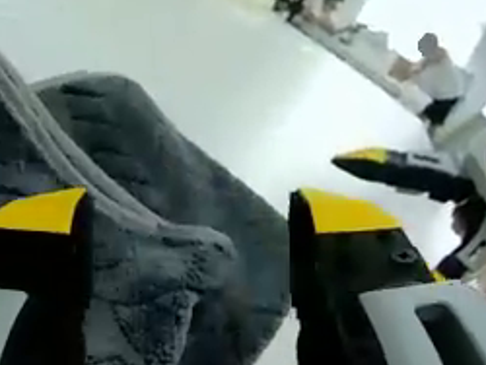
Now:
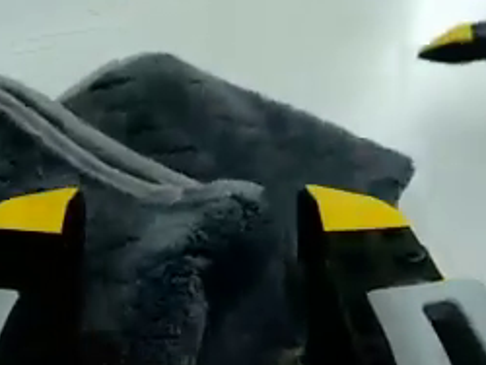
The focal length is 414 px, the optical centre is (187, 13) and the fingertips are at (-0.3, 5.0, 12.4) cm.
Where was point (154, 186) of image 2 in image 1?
[127, 212]
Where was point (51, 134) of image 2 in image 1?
[36, 129]
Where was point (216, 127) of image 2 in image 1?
[170, 168]
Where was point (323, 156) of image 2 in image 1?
[249, 224]
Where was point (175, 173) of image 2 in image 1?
[140, 204]
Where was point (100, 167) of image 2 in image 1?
[76, 178]
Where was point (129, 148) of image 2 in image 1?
[97, 165]
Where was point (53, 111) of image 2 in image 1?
[34, 103]
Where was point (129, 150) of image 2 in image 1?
[97, 167]
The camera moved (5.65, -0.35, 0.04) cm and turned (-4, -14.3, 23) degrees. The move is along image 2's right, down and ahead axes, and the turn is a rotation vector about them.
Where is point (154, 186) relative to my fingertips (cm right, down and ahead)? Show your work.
Match in image 1: (127, 212)
Lens distortion: significant, but it mostly cancels in the depth
Without the rotation = (127, 212) rotated by (4, 14.3, -23) degrees = (304, 168)
Parallax in x = 304 - 154 = 150 px
Pixels from centre = 304 - 187 = 117 px
Depth = (focal length * move right - pixels from centre * move ahead) / parallax = (414 * 5.65 - 117 * 0.04) / 150 = (2339.1 - 4.68) / 150 = 2334.42 / 150 = 15.6 cm
Right of the camera ≈ -1.3 cm
Down from the camera ≈ 7.0 cm
Offset = (right, down, depth) - fingertips = (-1.3, 7.0, 15.6) - (-0.3, 5.0, 12.4) = (-1.0, 2.0, 3.2) cm
Between the fingers? no
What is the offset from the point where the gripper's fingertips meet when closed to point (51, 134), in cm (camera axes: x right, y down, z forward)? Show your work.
Match in image 1: (36, 129)
Lens distortion: significant, but it mostly cancels in the depth
Without the rotation = (36, 129) rotated by (4, 14.3, -23) degrees = (192, 121)
Parallax in x = 192 - 51 = 141 px
Pixels from centre = 192 - 187 = 5 px
Depth = (focal length * move right - pixels from centre * move ahead) / parallax = (414 * 5.65 - 5 * 0.04) / 141 = (2339.1 - 0.2) / 141 = 2338.9 / 141 = 16.6 cm
Right of the camera ≈ -5.9 cm
Down from the camera ≈ 5.2 cm
Offset = (right, down, depth) - fingertips = (-5.9, 5.2, 16.6) - (-0.3, 5.0, 12.4) = (-5.6, 0.2, 4.2) cm
Between the fingers? no
